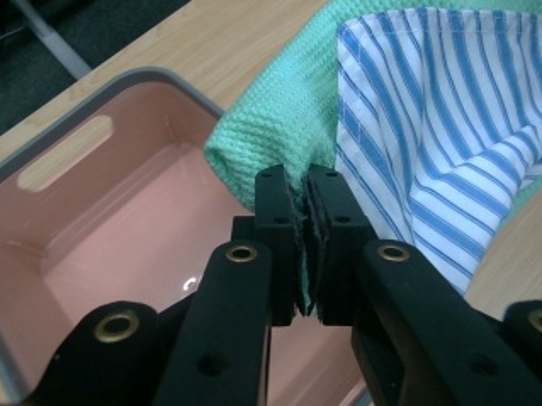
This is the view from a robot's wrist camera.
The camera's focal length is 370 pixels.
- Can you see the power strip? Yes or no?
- no
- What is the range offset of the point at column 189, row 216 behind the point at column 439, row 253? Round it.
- about 21 centimeters
